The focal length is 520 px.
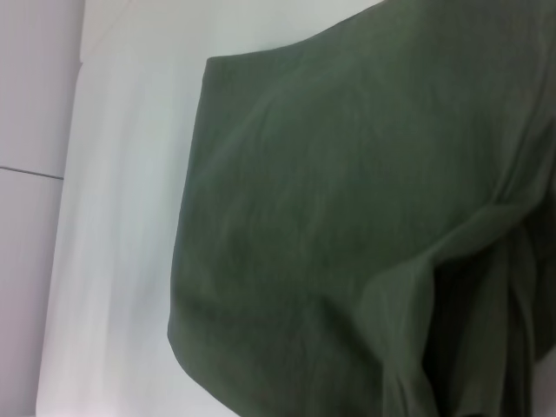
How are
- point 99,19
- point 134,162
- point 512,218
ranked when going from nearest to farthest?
point 512,218
point 134,162
point 99,19

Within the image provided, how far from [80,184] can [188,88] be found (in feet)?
1.280

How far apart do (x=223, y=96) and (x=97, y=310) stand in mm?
388

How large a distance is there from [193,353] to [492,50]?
23.0 centimetres

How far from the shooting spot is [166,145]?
0.538m

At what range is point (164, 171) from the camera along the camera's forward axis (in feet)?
1.739

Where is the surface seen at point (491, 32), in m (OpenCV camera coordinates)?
(0.086, -0.074, 0.219)

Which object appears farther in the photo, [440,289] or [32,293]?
[32,293]

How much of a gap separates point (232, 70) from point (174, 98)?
18.8cm

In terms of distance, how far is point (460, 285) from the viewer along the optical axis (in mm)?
203

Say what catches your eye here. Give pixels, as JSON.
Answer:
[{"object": "shirt", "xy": [348, 218]}]

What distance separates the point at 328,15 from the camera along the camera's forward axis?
0.341m

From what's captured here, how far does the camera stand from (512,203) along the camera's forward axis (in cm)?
19.9

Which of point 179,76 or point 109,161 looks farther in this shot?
point 109,161

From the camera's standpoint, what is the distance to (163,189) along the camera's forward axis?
0.525 meters

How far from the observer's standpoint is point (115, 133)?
0.696m

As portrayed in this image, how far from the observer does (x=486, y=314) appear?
0.646 ft

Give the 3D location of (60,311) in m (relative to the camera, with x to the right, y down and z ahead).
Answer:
(-0.343, 0.154, 0.818)
